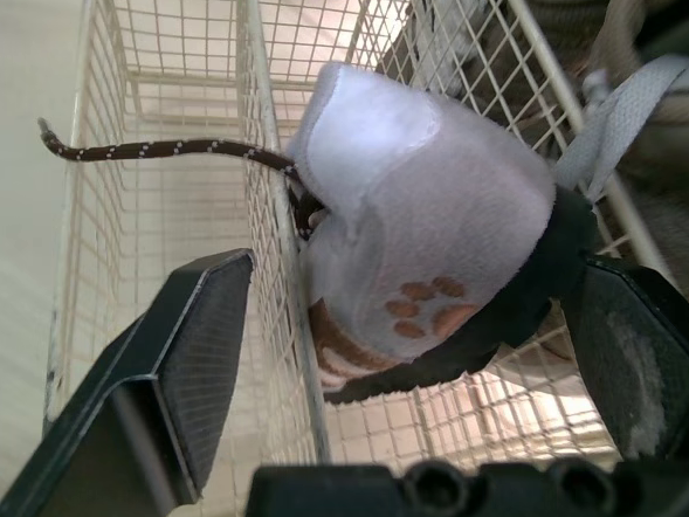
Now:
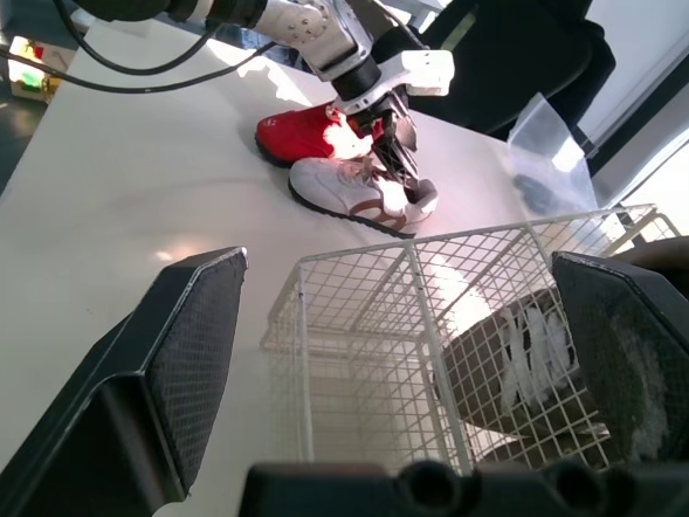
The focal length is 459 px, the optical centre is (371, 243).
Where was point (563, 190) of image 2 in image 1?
out of view
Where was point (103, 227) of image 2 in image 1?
out of view
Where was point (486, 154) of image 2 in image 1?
out of view
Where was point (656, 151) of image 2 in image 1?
out of view
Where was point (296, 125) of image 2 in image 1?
out of view
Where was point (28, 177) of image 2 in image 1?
out of view
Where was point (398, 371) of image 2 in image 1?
hidden
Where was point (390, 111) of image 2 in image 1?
out of view
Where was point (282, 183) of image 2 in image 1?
out of view
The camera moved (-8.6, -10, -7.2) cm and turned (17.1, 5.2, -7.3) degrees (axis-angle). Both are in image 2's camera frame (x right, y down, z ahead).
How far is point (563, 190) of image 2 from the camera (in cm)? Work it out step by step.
In image 1: out of view, so can't triangulate
Depth by eye ≈ 71.7 cm
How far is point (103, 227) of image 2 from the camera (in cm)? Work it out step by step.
In image 1: out of view, so can't triangulate
Depth by eye ≈ 36.5 cm
